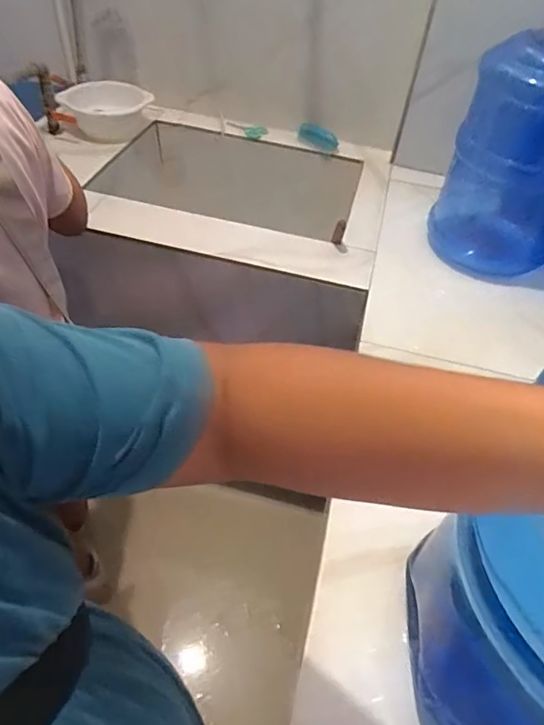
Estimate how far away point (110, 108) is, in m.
1.346
